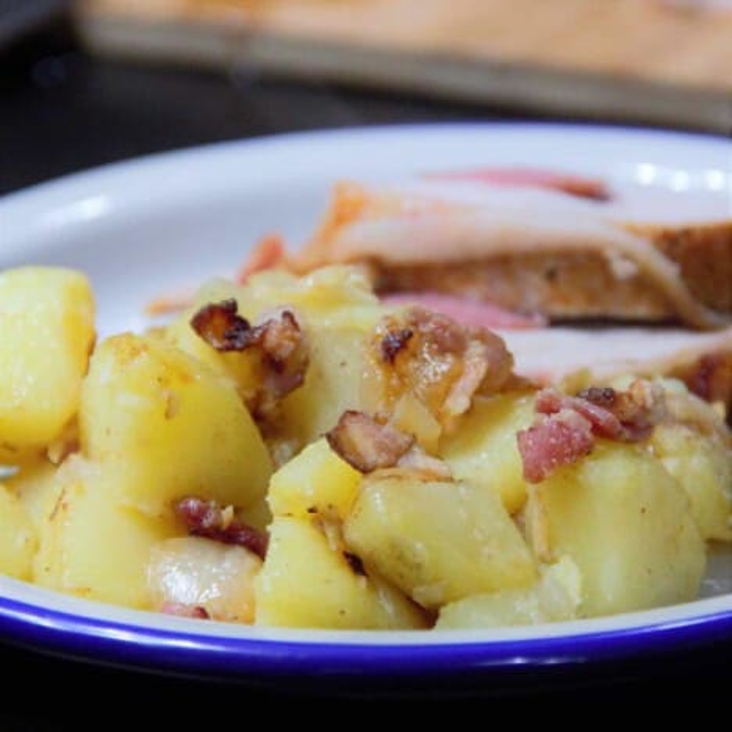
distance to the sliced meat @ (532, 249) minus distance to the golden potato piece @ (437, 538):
5.4in
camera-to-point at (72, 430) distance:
14.6in
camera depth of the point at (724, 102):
24.3in
